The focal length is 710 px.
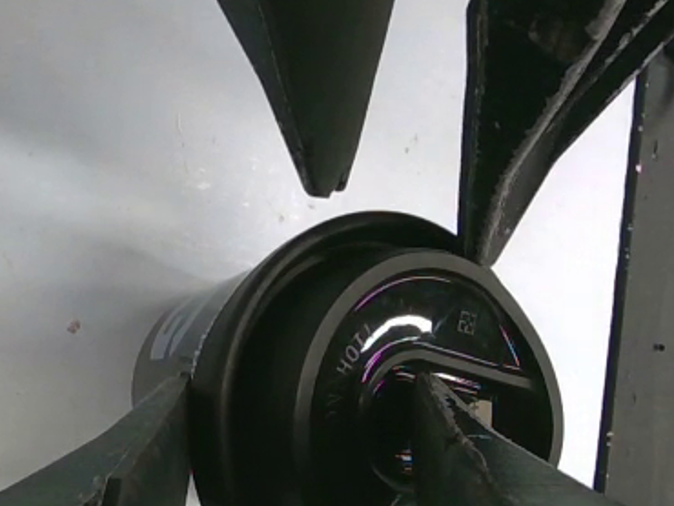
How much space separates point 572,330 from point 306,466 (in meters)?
0.237

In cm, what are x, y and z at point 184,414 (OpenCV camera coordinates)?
(-2.9, 3.1, 13.3)

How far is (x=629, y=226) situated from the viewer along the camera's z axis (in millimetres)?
357

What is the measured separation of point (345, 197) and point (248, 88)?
52 millimetres

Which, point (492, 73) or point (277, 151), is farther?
point (277, 151)

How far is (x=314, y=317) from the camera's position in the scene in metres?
0.131

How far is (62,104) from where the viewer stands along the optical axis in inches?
8.38

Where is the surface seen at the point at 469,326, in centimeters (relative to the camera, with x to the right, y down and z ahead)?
(2.8, 1.6, 15.2)

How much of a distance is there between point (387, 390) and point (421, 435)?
0.037ft

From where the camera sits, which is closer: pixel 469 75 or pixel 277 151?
pixel 469 75

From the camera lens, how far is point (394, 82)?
284 millimetres

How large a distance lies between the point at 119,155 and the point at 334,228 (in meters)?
0.103

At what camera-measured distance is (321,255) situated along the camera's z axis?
0.475 feet

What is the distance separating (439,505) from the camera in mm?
113

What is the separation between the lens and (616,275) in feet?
1.150

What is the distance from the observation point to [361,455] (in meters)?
0.129

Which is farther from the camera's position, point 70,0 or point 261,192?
point 261,192

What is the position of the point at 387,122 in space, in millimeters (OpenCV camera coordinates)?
(19, -50, 280)

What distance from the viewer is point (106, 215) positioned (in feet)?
0.711

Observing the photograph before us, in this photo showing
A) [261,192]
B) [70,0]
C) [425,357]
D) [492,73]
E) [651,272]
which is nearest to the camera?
[492,73]

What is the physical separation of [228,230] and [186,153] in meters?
0.028

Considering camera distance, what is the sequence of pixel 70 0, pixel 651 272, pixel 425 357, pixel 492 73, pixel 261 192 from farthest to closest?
pixel 651 272
pixel 261 192
pixel 70 0
pixel 425 357
pixel 492 73
